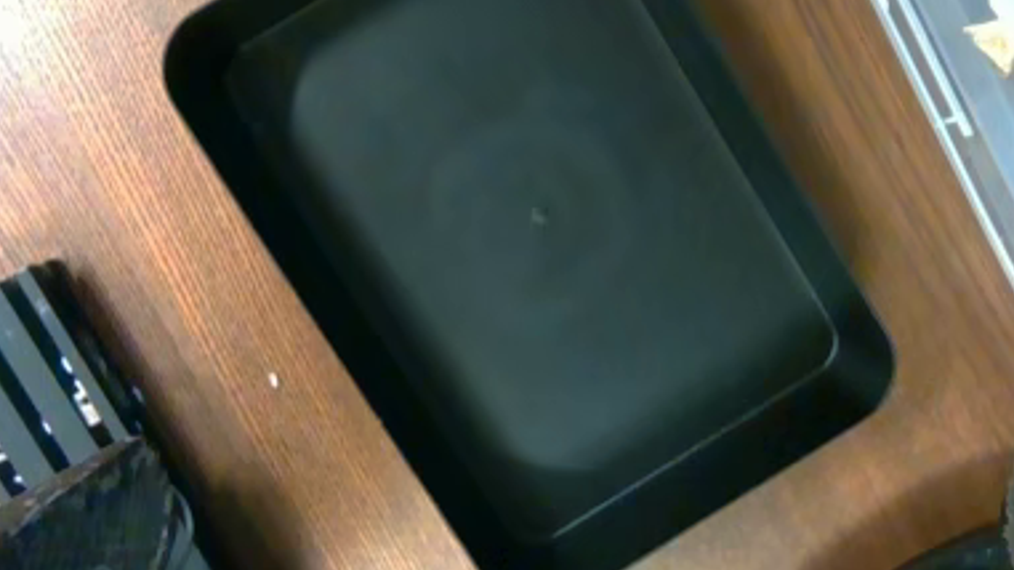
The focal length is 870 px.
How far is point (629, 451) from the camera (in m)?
0.377
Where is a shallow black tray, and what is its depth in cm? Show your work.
Pixel: (461, 99)
Edges: (328, 339), (735, 91)
Size in the image = √((735 - 328)² + (339 - 91)²) = 477 px
True size ≈ 19.7 cm
Depth = focal length · true size / size in the image = 870 · 19.7 / 477 = 35.9 cm
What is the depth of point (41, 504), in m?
0.075
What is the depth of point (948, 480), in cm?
39.0
